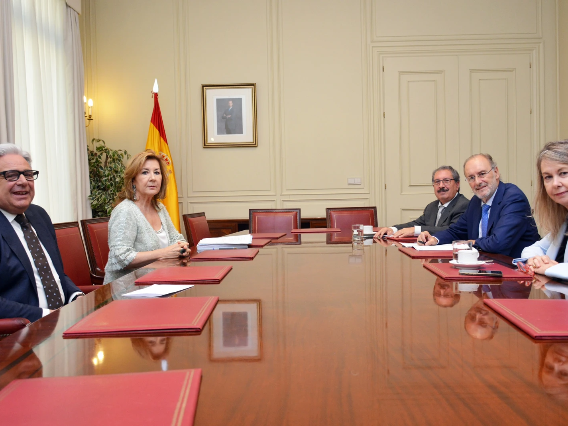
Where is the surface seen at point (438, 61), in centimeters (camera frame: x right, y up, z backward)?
(189, 186, -605)

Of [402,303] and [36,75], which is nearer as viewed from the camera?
[402,303]

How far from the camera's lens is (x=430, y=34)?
605 centimetres

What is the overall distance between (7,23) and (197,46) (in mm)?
2245

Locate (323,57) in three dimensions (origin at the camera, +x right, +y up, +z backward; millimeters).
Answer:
(483, 1905, -6114)

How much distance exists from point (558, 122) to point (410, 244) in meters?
4.29

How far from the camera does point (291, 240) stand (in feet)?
10.4

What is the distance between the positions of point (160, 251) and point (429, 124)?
4478 millimetres

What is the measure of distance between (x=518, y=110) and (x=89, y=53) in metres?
5.30

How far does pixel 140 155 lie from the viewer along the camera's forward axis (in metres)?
3.00

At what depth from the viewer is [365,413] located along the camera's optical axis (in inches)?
24.0

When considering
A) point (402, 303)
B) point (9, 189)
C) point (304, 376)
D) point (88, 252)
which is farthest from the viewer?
point (88, 252)

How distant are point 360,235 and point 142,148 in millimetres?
4130

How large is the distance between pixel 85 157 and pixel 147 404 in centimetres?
551

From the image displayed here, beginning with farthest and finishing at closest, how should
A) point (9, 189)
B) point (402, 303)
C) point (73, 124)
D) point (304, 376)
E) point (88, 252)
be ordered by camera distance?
point (73, 124)
point (88, 252)
point (9, 189)
point (402, 303)
point (304, 376)

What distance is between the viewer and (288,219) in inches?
177

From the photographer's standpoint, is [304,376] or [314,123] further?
[314,123]

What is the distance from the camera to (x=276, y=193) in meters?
6.18

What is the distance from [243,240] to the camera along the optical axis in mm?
2869

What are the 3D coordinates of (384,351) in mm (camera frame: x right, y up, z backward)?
(172, -238, -852)

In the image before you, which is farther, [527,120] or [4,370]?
[527,120]

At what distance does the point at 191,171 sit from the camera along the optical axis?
620 centimetres

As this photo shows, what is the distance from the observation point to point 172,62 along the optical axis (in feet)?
20.3
